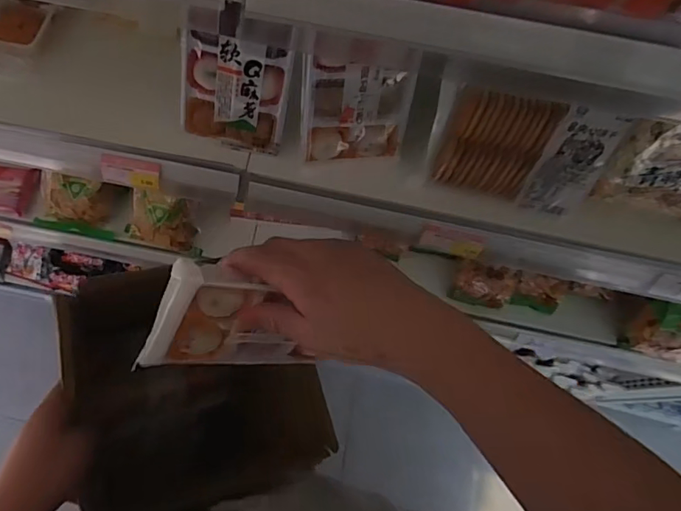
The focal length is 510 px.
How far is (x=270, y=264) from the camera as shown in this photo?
0.377 metres

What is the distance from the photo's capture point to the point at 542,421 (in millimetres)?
405

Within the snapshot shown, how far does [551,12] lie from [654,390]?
4.228 feet

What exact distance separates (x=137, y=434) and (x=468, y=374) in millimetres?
460

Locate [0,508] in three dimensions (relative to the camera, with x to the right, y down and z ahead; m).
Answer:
(-0.273, 0.201, 0.399)

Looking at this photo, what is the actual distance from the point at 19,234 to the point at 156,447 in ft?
1.768

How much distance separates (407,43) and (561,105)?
15.7 cm

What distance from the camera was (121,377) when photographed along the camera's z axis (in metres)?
0.641

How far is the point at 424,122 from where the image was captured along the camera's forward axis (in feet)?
1.806

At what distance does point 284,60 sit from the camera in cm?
49.5

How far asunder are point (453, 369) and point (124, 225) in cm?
71.7

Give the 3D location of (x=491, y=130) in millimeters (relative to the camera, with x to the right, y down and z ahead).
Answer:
(153, -131, 542)

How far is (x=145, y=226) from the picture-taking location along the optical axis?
0.907m

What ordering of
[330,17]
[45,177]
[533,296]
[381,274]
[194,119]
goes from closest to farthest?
[381,274], [330,17], [194,119], [45,177], [533,296]

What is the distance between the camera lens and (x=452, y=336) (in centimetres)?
40.5

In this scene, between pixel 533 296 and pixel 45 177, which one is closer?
pixel 45 177

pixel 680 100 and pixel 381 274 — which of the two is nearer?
pixel 381 274

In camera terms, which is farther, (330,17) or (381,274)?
(330,17)

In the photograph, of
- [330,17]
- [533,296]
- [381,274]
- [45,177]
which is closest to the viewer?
[381,274]

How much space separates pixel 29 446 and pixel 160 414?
0.876ft

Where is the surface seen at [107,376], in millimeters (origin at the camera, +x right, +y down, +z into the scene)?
(-287, 147, 615)

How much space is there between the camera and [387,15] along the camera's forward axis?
479 mm

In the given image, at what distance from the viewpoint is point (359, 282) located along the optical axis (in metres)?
0.385
